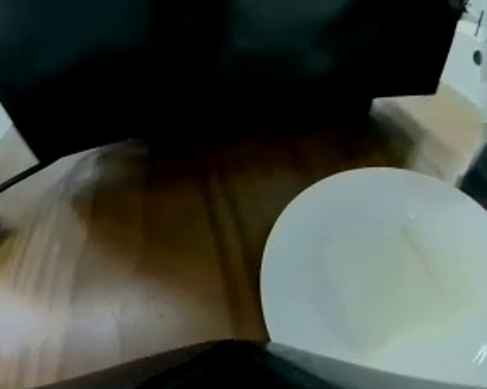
The surface at (240, 328) or the surface at (364, 203): which one is farther away from the camera?
surface at (364, 203)

Which is the more distant of the surface at (103, 229) and the surface at (246, 287)?
surface at (103, 229)

Could you estimate how far the surface at (103, 196) is from the camera, in cm? Number only.
20.2

How far off is the surface at (94, 350) from whoever took this picture, in cm? Number only.
12.2

From the camera's point of view, is the surface at (417, 212) more than 6.5 cm away? Return a boolean.
True

